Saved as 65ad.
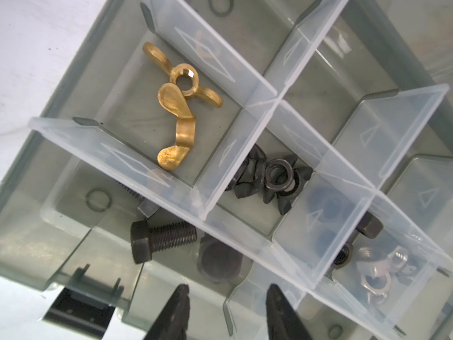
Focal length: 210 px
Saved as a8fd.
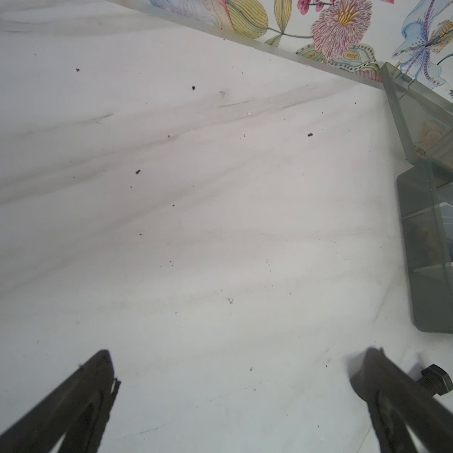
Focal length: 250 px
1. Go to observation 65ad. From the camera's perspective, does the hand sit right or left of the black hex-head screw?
Right
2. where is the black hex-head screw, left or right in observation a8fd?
Right
